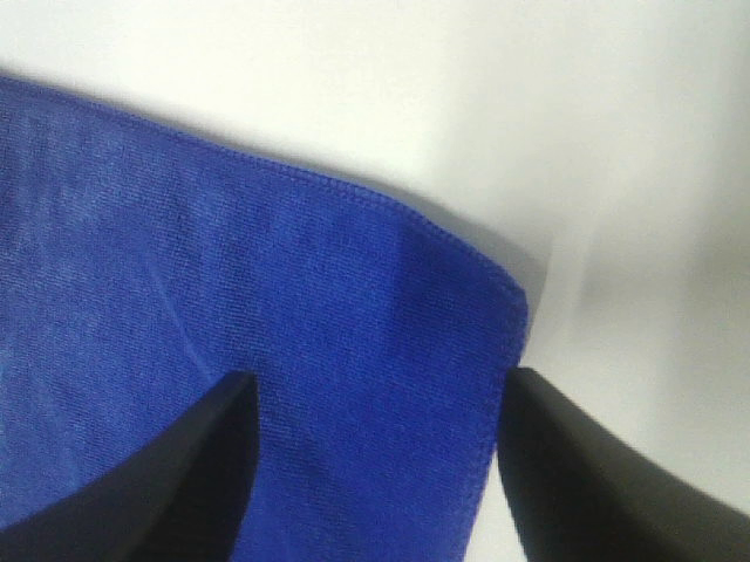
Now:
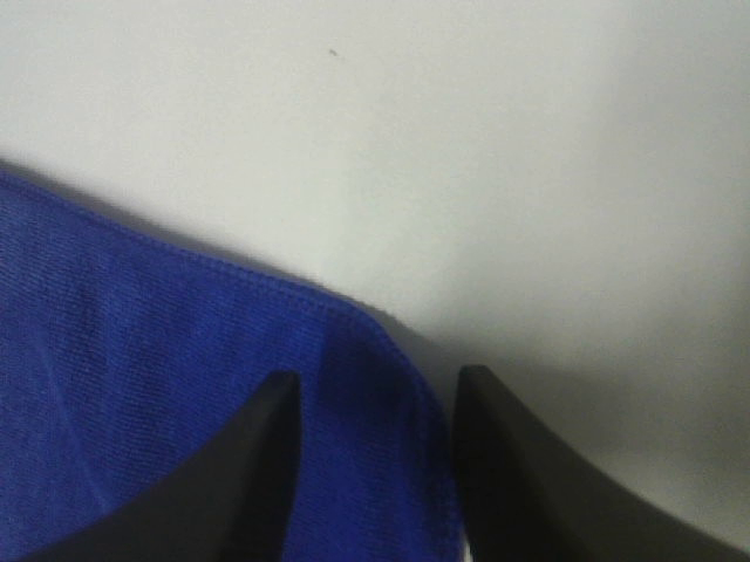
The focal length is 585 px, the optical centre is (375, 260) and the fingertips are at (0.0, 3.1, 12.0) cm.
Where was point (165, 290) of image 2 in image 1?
[247, 194]
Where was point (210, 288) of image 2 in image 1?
[284, 189]
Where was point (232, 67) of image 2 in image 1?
out of view
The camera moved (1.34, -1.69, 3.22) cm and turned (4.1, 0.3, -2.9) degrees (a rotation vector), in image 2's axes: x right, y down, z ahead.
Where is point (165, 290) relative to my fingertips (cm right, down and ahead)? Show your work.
Match in image 1: (247, 194)
Lens distortion: small
Corrected for the turn = (247, 194) rotated by (-4.1, -0.3, 2.9) degrees = (247, 230)
Parallax in x = 247 - 165 = 82 px
Pixels from centre = 247 - 375 = -128 px
Depth = (focal length * move right - pixels from centre * move ahead) / parallax = (585 * 1.34 - (-128) * 3.22) / 82 = (783.9 - (-412.16)) / 82 = 1196.06 / 82 = 14.6 cm
Right of the camera = (x - centre x) * depth / focal length = (165 - 375) * 14.6 / 585 = -5.2 cm
Down from the camera = (y - centre y) * depth / focal length = (290 - 260) * 14.6 / 585 = 0.7 cm
From the fingertips = (right, down, depth) - fingertips = (-5.2, 0.7, 14.6) - (0.0, 3.1, 12.0) = (-5.2, -2.4, 2.6) cm
Between the fingers? no
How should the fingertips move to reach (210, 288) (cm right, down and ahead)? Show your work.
Match in image 1: (284, 189)
Lens distortion: small
Corrected for the turn = (284, 189) rotated by (-4.1, -0.3, 2.9) degrees = (284, 227)
Parallax in x = 284 - 210 = 74 px
Pixels from centre = 284 - 375 = -91 px
Depth = (focal length * move right - pixels from centre * move ahead) / parallax = (585 * 1.34 - (-91) * 3.22) / 74 = (783.9 - (-293.02)) / 74 = 1076.92 / 74 = 14.6 cm
Right of the camera = (x - centre x) * depth / focal length = (210 - 375) * 14.6 / 585 = -4.1 cm
Down from the camera = (y - centre y) * depth / focal length = (288 - 260) * 14.6 / 585 = 0.7 cm
From the fingertips = (right, down, depth) - fingertips = (-4.1, 0.7, 14.6) - (0.0, 3.1, 12.0) = (-4.1, -2.4, 2.6) cm
Between the fingers? no
